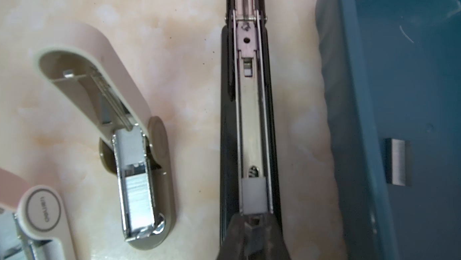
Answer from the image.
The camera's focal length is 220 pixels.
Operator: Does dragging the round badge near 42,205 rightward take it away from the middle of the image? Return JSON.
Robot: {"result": "no"}
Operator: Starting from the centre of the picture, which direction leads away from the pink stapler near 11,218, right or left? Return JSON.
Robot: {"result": "right"}
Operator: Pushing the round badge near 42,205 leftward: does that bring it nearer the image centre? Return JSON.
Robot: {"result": "no"}
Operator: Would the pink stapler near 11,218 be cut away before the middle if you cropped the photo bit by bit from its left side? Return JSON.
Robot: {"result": "yes"}
